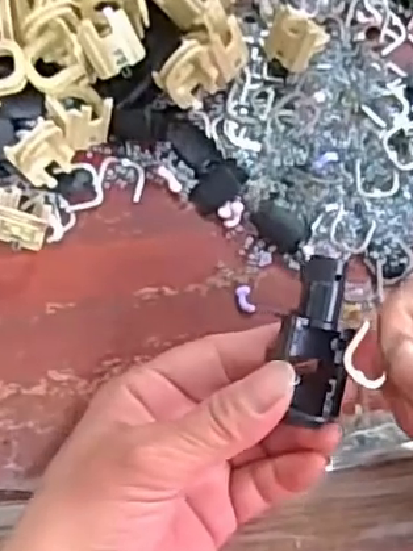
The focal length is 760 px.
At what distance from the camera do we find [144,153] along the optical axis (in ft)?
1.090

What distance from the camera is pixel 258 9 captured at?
345 millimetres

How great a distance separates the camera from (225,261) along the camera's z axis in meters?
0.325

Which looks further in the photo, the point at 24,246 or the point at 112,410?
the point at 24,246

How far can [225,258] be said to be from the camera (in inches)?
12.82

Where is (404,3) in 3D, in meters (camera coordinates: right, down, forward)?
(0.088, -0.119, 0.350)

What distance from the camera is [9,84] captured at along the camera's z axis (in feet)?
1.041

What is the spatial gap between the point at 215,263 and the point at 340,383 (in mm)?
100

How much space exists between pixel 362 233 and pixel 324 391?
10.0 cm

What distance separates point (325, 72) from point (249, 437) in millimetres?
176

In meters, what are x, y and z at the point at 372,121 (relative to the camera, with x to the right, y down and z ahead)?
(0.070, -0.064, 0.327)

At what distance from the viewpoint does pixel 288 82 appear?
334mm

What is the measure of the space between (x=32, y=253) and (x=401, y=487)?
0.586ft

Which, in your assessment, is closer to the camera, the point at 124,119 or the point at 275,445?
the point at 275,445

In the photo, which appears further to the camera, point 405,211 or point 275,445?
point 405,211

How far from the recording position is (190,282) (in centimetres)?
32.5

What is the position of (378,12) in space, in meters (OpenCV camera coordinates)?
(0.076, -0.114, 0.348)

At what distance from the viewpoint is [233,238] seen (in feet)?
1.073

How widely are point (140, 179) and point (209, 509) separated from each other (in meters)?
0.143

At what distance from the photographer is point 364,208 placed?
1.065ft
